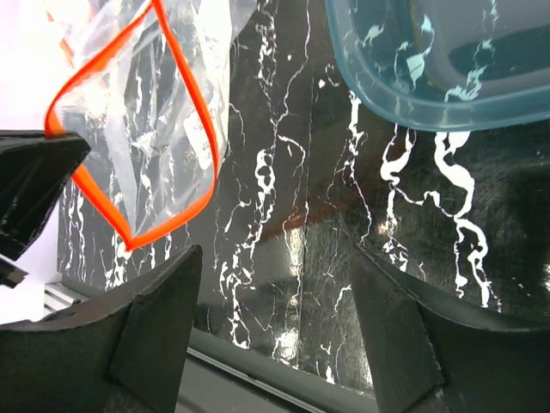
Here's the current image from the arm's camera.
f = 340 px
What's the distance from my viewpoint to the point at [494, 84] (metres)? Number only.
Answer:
0.215
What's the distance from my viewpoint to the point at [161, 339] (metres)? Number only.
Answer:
0.100
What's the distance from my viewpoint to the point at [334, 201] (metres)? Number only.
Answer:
0.285
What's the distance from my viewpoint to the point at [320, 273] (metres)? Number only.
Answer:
0.292
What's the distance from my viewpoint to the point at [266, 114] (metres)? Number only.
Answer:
0.334
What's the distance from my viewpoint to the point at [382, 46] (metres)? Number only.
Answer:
0.262
